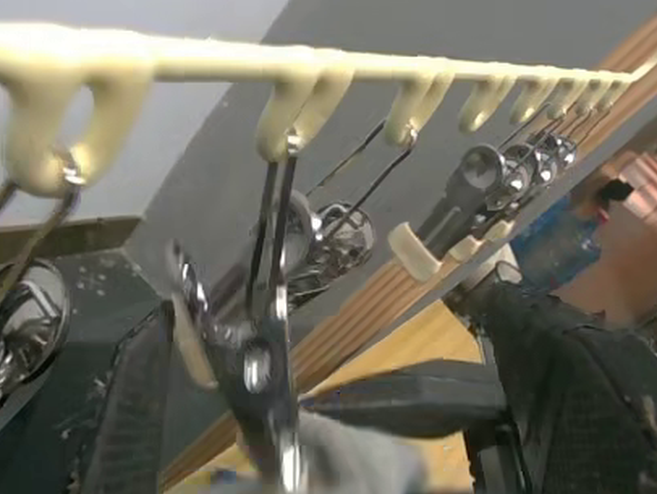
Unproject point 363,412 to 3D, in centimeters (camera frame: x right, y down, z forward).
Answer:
(0.8, 4.1, 15.7)

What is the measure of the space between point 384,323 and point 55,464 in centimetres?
54.6

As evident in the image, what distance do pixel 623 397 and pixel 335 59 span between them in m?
0.06

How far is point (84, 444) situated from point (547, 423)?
2.26 inches

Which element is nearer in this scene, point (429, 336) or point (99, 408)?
point (99, 408)

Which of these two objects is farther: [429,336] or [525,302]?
[429,336]

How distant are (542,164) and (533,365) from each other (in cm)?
12.5

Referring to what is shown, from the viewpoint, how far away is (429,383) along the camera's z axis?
171 millimetres

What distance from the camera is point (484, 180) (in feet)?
0.63

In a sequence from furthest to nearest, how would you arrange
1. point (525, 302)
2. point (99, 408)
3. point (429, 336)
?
point (429, 336) > point (525, 302) > point (99, 408)

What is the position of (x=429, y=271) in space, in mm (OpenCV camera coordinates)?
(31, 8, 202)

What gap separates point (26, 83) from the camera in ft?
0.21

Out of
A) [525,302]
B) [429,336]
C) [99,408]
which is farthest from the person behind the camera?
[429,336]

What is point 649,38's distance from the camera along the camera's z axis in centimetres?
45.6

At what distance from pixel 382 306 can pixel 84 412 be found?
1.761 ft

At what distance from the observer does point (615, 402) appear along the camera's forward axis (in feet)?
0.23

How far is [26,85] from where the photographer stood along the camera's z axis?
65 mm

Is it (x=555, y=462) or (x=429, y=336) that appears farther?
(x=429, y=336)

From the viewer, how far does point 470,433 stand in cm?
17.6

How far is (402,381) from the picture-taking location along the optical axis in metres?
0.17

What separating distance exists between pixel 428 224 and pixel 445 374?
5.1 centimetres

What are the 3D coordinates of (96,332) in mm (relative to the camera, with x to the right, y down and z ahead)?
(-30, 11, 79)

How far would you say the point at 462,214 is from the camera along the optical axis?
197 millimetres
